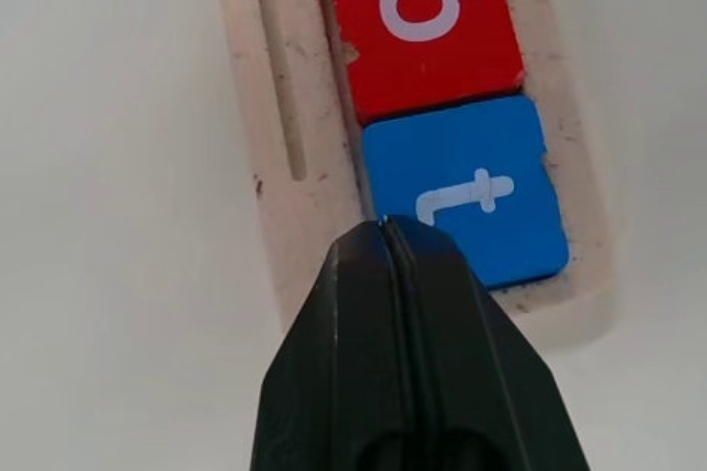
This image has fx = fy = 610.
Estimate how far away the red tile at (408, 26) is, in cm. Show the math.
True size ≈ 2.9 cm
Edges: (344, 41), (506, 5)
Apparent size = sqrt((506 - 344)^2 + (41 - 5)^2) = 166 px
Distance = focal length * true size / apparent size = 610 * 2.9 / 166 = 10.7 cm
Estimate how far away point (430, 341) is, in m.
0.06
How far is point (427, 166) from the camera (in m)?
0.10
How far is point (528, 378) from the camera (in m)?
0.06
